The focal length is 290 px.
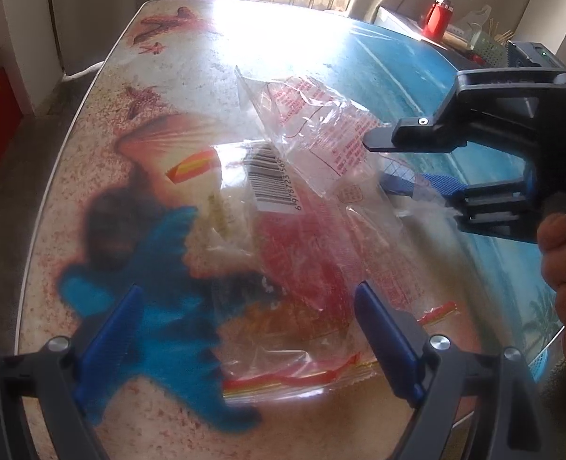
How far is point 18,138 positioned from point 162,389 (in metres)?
1.085

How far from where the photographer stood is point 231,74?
23.0 cm

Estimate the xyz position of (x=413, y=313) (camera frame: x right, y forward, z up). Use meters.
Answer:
(0.077, 0.153, -0.049)

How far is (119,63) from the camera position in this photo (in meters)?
0.211

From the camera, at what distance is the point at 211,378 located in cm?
11.3

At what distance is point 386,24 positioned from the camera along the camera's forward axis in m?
0.923

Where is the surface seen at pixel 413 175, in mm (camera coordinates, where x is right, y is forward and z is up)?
(88, 178, 35)

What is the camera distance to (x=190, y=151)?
0.173 metres

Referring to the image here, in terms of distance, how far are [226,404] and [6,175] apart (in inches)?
38.72

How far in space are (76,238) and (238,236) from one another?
9.0 centimetres

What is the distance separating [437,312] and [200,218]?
0.153m

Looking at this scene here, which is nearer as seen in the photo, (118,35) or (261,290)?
(261,290)

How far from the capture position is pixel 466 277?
176 millimetres

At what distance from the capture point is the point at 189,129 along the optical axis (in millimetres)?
183

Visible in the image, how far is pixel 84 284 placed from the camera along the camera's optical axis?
0.117m

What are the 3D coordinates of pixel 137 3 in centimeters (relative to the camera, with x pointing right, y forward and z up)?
(-50.1, 69.9, 81.4)

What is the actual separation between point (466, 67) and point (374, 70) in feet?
3.135

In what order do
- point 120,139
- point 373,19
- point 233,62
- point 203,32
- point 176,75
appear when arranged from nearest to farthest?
point 120,139 < point 176,75 < point 233,62 < point 203,32 < point 373,19

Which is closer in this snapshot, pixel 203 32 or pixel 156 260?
pixel 156 260

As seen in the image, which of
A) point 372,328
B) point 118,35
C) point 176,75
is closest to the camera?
point 372,328

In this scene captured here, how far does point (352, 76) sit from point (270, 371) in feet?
0.958

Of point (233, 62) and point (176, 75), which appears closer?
point (176, 75)

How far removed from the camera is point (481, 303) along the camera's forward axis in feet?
0.553
